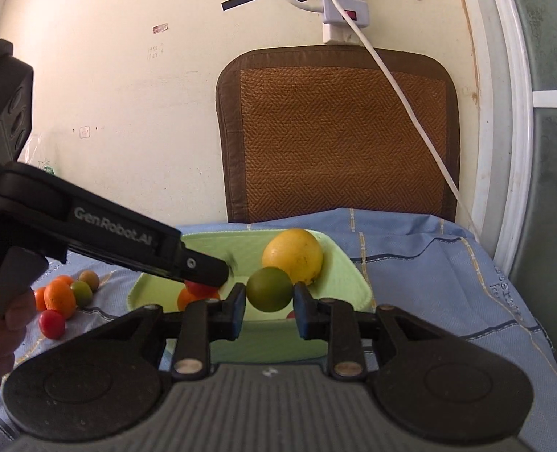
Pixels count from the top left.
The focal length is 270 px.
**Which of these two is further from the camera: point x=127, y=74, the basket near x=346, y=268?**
Point x=127, y=74

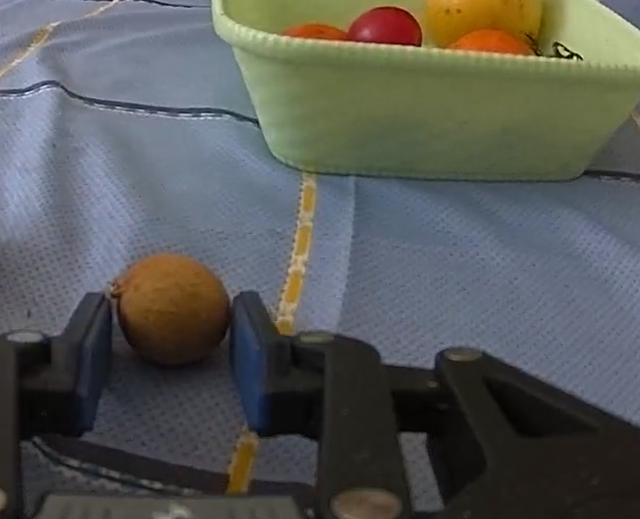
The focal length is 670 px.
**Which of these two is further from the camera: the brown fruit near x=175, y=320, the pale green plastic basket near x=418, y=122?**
The pale green plastic basket

